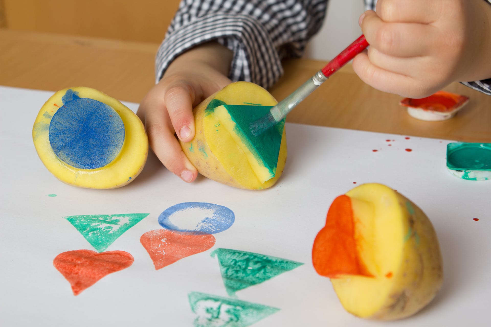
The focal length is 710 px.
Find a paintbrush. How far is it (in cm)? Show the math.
Pixel: (307, 88)
Edges: (252, 133), (366, 40)
Apparent size = sqrt((366 - 252)^2 + (133 - 40)^2) = 147 px
Actual size ≈ 8.7 cm
Depth = focal length * actual size / apparent size = 710 * 8.7 / 147 = 42.0 cm
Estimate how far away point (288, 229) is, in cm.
41.5
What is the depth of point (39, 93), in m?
0.575
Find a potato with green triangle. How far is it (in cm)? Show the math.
Pixel: (235, 138)
Edges: (221, 90), (254, 189)
Apparent size = sqrt((254 - 221)^2 + (189 - 90)^2) = 104 px
Actual size ≈ 6.5 cm
Depth = focal length * actual size / apparent size = 710 * 6.5 / 104 = 44.4 cm
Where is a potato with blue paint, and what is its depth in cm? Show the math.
Pixel: (89, 139)
Edges: (38, 114), (143, 165)
Apparent size = sqrt((143 - 38)^2 + (165 - 114)^2) = 117 px
Actual size ≈ 7.2 cm
Depth = focal length * actual size / apparent size = 710 * 7.2 / 117 = 43.7 cm
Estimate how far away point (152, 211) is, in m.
0.435
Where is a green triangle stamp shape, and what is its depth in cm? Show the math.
Pixel: (249, 268)
Edges: (220, 269), (302, 264)
Apparent size = sqrt((302 - 220)^2 + (269 - 264)^2) = 82 px
Actual size ≈ 4.5 cm
Depth = focal length * actual size / apparent size = 710 * 4.5 / 82 = 39.0 cm
